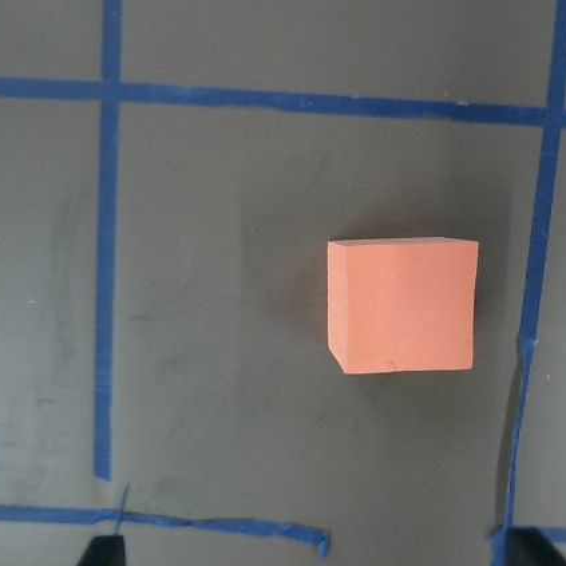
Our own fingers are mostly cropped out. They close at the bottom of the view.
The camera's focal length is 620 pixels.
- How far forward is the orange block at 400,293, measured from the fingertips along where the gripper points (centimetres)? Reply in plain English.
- Looking down the gripper's axis, the fingertips are behind the orange block at 400,293 by 13.3 cm.
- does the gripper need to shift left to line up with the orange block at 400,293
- No
